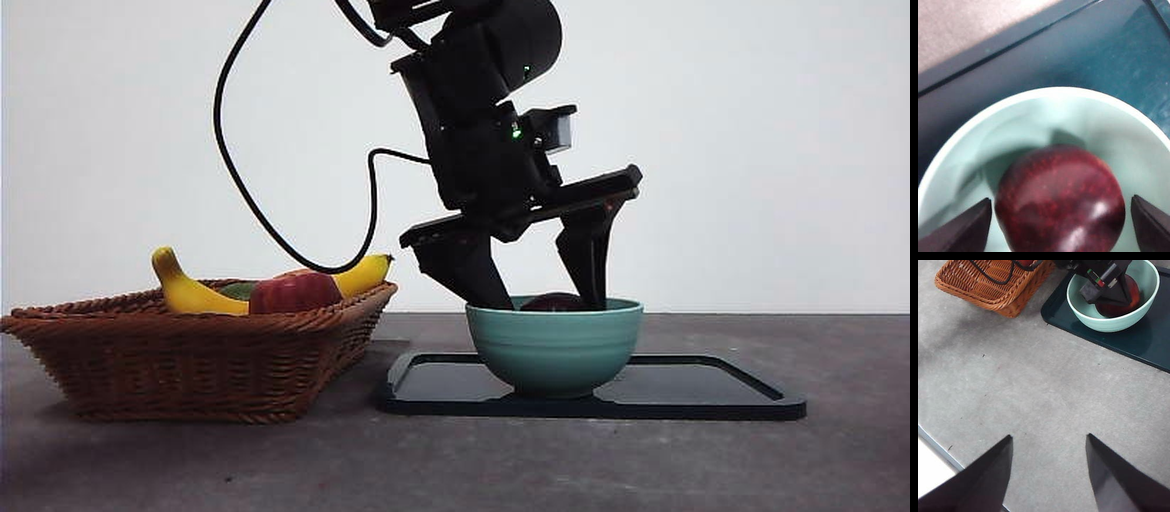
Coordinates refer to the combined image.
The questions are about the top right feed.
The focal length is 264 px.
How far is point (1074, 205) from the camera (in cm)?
10.6
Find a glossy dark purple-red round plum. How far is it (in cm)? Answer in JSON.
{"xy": [1061, 210], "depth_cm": 10.5}
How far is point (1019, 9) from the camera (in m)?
0.18
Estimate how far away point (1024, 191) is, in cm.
11.0
